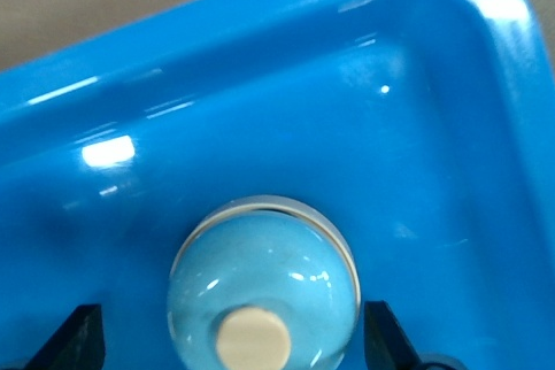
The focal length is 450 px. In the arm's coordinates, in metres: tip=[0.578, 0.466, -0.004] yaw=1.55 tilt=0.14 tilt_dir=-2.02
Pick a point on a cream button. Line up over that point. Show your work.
Cream button: at (253, 337)
Where the gripper would land: (232, 310)
Error right in the picture ≈ 0.014 m
Error up in the picture ≈ 0.012 m, ignoring height (the point only appears below the landing spot because of the viewpoint)
Picture right, in the arm's axes = (cos(yaw), sin(yaw)) = (cos(1.55), sin(1.55)) = (0.021, 1.000)
Picture up, in the arm's axes = (-sin(yaw), cos(yaw)) = (-1.000, 0.021)
Move = error right * picture right + error up * picture up = 0.014 * (0.021, 1.000) + 0.012 * (-1.000, 0.021) = (-0.012, 0.014) m
Goal = tip + move = (0.578, 0.466) + (-0.012, 0.014) = (0.566, 0.480) m
Distance to move = sqrt((-0.012)^2 + 0.014^2) = 0.018 m
Lined up before the move (within 0.02 m)? 0.018 < 0.02, so yes
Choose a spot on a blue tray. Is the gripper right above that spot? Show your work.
Blue tray: at (368, 83)
Where the gripper would land: (232, 310)
Error right in the picture ≈ 0.048 m
Error up in the picture ≈ 0.083 m
Picture right, in the arm's axes = (cos(yaw), sin(yaw)) = (cos(1.55), sin(1.55)) = (0.021, 1.000)
Picture up, in the arm's axes = (-sin(yaw), cos(yaw)) = (-1.000, 0.021)
Move = error right * picture right + error up * picture up = 0.048 * (0.021, 1.000) + 0.083 * (-1.000, 0.021) = (-0.082, 0.050) m
Goal = tip + move = (0.578, 0.466) + (-0.082, 0.050) = (0.496, 0.516) m
Distance to move = sqrt((-0.082)^2 + 0.050^2) = 0.096 m
Lined up (within 0.02 m)? 0.096 >= 0.02, so no
